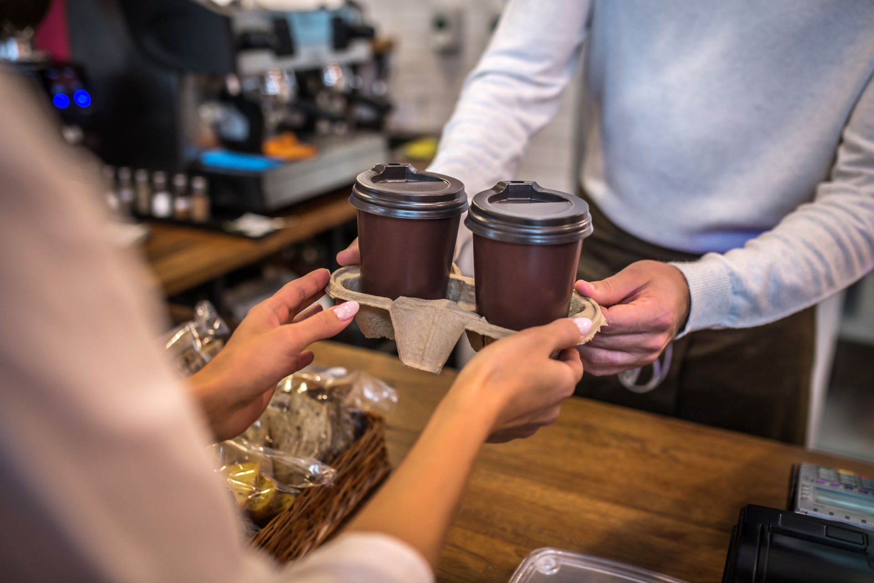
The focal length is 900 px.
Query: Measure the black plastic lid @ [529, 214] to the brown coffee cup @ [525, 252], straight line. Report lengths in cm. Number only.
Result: 2.7
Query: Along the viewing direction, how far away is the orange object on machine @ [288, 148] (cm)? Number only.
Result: 158.4
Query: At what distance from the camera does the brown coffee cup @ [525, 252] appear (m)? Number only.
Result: 0.650
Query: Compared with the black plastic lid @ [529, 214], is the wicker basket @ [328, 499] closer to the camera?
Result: no
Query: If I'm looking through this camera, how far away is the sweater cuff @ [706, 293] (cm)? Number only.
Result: 80.5
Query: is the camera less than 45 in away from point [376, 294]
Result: yes
